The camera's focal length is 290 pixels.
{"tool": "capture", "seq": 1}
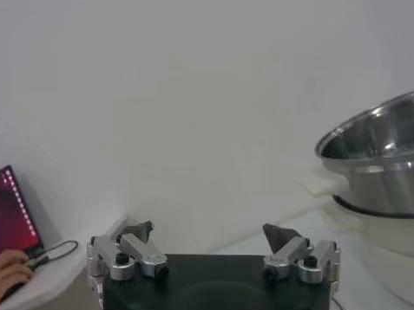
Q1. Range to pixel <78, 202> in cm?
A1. 81.6

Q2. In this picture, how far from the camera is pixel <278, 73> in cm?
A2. 69.5

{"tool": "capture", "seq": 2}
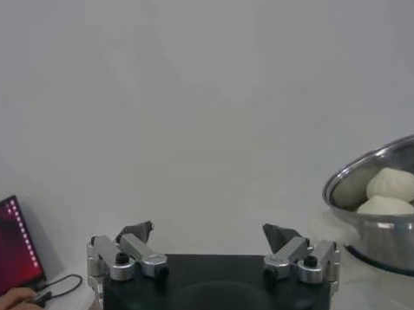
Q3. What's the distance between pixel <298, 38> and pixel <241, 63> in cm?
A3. 14.3

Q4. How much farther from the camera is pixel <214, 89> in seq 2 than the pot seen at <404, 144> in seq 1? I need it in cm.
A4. 22.3

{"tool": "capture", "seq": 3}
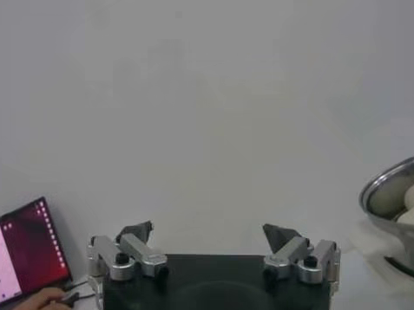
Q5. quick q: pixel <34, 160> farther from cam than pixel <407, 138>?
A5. Yes.

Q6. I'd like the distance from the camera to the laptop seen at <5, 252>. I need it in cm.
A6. 82.5

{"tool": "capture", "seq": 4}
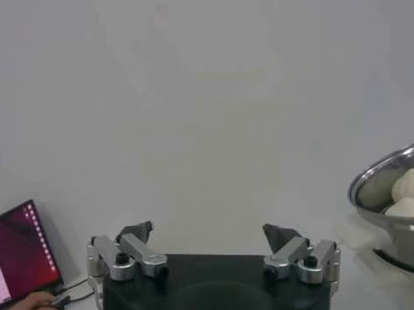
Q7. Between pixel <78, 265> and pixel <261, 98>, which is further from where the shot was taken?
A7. pixel <78, 265>

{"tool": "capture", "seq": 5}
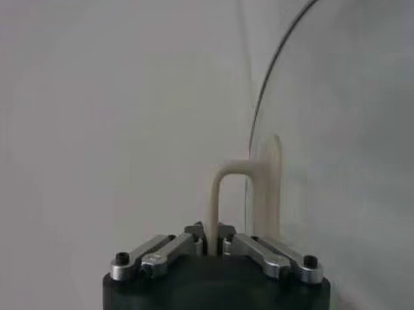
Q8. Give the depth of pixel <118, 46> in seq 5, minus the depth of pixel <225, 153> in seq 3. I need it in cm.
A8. -22.1

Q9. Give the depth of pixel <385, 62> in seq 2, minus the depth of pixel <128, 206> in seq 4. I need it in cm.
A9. -12.4

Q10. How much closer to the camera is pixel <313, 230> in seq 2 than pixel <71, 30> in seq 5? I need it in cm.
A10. 9.4

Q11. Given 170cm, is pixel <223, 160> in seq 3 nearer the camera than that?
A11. Yes.

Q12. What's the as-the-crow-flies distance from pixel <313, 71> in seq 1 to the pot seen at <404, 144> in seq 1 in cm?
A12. 27.5

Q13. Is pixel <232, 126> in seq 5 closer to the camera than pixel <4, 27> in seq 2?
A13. Yes.

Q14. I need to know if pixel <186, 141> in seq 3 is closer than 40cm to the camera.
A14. No.

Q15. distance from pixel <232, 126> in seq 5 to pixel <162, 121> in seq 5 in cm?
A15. 13.9

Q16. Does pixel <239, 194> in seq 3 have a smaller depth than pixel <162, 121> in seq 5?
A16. No.

